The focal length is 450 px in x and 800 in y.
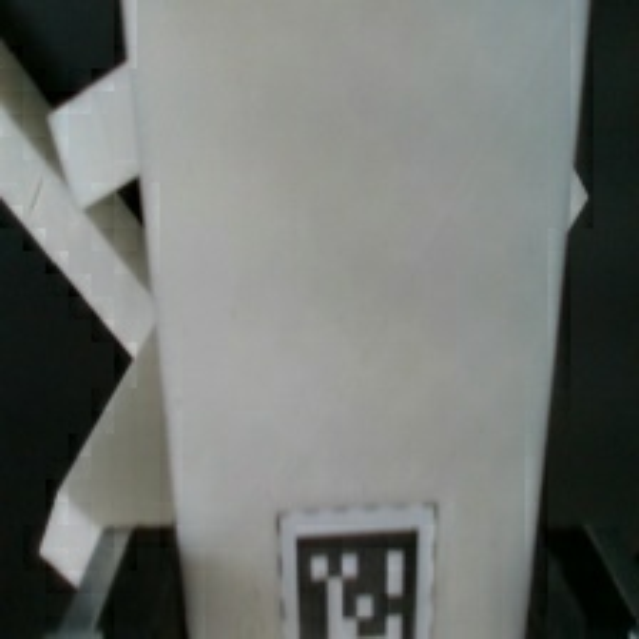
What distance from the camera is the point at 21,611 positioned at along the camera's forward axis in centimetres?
27.9

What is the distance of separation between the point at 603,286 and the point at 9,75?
30.1 centimetres

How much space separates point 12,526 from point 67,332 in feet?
0.27

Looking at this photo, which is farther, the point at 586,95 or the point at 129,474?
the point at 586,95

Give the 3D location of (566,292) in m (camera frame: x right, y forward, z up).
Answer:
(0.131, 0.245, 0.007)

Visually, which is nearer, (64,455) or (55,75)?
(55,75)

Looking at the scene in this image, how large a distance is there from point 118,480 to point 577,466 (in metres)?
0.26

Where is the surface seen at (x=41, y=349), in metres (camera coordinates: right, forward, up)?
(-0.152, 0.243, -0.011)

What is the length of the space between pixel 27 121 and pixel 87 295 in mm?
50

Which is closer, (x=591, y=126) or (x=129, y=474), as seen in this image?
(x=129, y=474)

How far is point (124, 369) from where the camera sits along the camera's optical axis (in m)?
0.25

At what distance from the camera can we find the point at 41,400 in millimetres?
249

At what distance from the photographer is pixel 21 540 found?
10.53 inches

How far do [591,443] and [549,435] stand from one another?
1.03 inches

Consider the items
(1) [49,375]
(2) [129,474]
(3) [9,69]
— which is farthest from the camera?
(1) [49,375]

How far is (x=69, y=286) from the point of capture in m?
0.24

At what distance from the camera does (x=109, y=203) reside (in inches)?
8.59

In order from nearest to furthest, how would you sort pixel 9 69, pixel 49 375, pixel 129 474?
pixel 129 474 → pixel 9 69 → pixel 49 375

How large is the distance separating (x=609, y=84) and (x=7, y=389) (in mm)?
326

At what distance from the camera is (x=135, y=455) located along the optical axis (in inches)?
4.65

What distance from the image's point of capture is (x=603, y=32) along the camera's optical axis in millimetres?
217

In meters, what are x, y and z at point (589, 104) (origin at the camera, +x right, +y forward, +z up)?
(0.132, 0.225, 0.059)

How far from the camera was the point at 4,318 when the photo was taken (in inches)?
9.39
